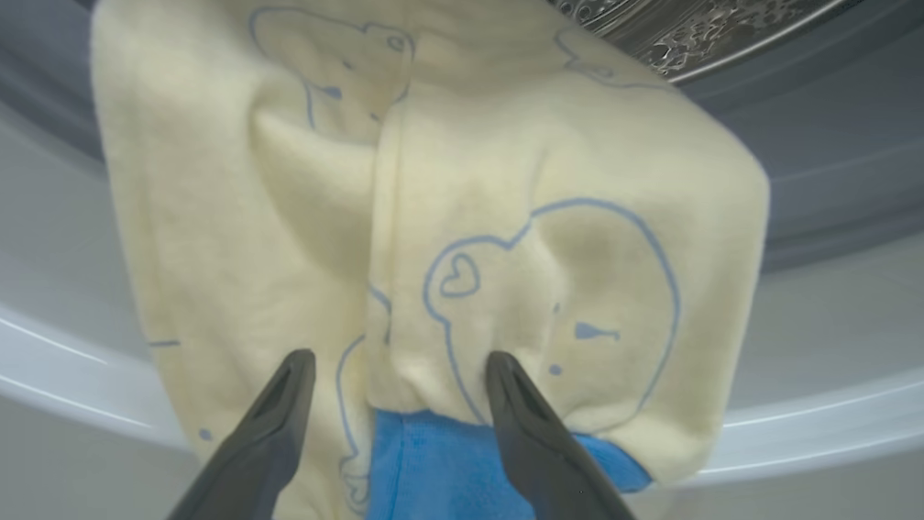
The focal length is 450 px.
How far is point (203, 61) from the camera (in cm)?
8.2
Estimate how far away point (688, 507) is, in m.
0.168
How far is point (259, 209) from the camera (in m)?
0.091
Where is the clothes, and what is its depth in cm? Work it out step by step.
Position in the image: (456, 210)
Opposite edges: (131, 282), (756, 282)
Apparent span = 756 − 131 = 625 px
True span ≈ 13.2 cm
Depth = focal length × true span ÷ apparent span = 450 × 13.2 ÷ 625 = 9.5 cm
